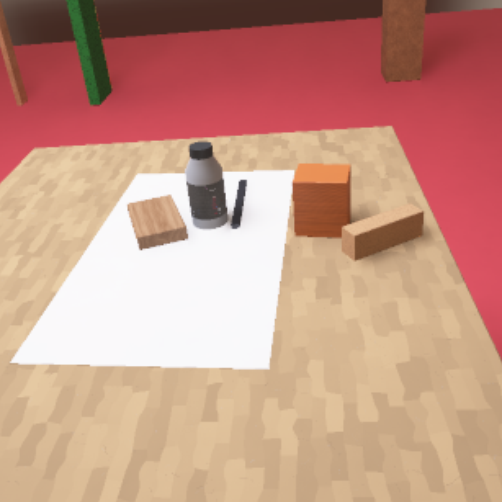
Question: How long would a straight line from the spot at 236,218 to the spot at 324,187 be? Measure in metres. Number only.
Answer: 0.141

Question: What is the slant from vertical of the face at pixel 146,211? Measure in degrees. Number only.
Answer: 90

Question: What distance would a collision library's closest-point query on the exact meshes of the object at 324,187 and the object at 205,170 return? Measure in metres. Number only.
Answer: 0.097

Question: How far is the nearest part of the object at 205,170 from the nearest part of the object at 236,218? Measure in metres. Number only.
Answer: 0.007

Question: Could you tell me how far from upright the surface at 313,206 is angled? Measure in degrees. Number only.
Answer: 0

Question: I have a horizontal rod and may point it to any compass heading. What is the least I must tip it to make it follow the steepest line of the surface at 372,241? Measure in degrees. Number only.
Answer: 90

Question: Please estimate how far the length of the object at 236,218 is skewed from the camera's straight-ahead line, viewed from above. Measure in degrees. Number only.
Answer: 7

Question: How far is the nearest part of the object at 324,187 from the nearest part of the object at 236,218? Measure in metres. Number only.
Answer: 0.076

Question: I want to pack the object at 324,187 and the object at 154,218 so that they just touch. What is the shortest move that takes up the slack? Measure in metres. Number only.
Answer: 0.138

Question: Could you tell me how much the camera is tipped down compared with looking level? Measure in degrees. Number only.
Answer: 32

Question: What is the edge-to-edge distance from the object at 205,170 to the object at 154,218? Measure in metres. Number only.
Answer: 0.014

